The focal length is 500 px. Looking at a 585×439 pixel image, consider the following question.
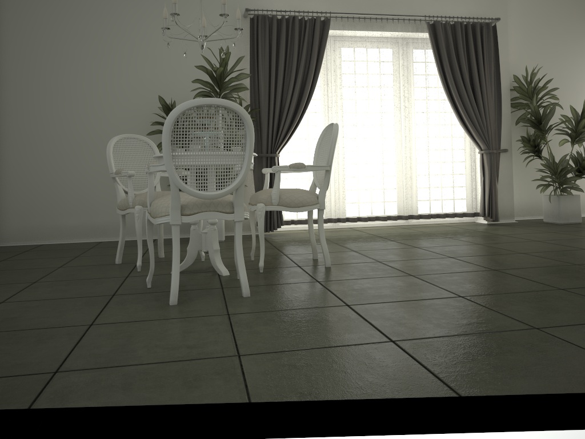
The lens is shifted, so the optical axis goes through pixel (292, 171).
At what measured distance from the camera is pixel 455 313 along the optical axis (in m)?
2.29

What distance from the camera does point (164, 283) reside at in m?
3.17

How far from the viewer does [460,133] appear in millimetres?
6505

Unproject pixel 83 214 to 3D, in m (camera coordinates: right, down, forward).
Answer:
(-2.37, 0.49, 5.72)

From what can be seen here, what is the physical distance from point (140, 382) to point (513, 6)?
7253 mm

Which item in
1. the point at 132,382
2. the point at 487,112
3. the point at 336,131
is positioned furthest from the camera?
the point at 487,112

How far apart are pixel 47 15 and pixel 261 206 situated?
155 inches

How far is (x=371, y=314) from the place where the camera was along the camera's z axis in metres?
2.32

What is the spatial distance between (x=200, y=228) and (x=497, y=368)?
2.79m

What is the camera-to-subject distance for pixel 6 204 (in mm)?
5567

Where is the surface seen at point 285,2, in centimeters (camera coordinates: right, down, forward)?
(-9, -208, 621)

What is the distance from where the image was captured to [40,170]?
18.5ft

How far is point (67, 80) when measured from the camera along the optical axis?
5.72 m

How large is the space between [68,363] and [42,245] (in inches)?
164

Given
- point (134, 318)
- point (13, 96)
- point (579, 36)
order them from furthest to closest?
point (579, 36) > point (13, 96) > point (134, 318)

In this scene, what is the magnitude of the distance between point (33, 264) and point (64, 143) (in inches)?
76.6

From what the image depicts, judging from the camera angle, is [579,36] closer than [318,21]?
No

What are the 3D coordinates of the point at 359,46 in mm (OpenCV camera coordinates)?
(839, -1564, 6306)

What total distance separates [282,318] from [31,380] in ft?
3.39

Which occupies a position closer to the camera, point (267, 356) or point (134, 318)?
point (267, 356)

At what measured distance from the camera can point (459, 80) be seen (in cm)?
634

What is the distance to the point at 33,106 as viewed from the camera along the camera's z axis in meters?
5.64

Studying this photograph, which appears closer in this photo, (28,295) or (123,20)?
(28,295)
